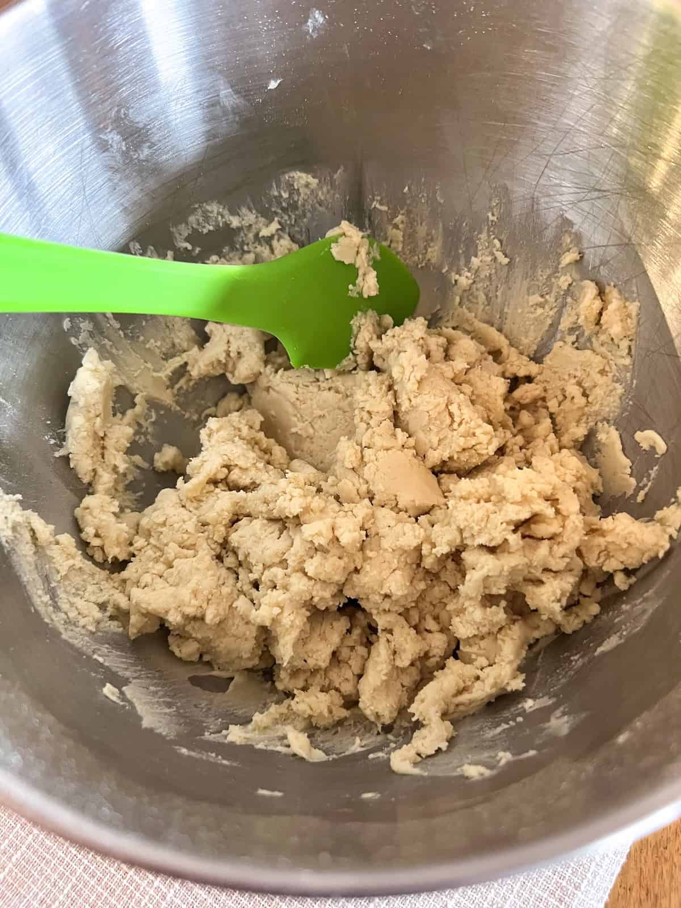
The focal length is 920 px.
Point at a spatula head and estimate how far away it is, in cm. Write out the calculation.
Location: (334, 302)
Opposite edges: (272, 330), (407, 270)
Span in pixels = sqrt((407 - 272)**2 + (330 - 270)**2) = 148 px
Actual span ~ 6.2 cm
Distance = focal length * actual span / span in pixels = 920 * 6.2 / 148 = 38.5 cm
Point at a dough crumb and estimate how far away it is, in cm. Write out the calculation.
Location: (356, 257)
Opposite edges: (341, 221), (371, 295)
Span in pixels = sqrt((371 - 341)**2 + (295 - 221)**2) = 80 px
Actual span ~ 3.4 cm
Distance = focal length * actual span / span in pixels = 920 * 3.4 / 80 = 39.1 cm
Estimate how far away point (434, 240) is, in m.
0.41
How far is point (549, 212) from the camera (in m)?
0.38
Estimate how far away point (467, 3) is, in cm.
35.1
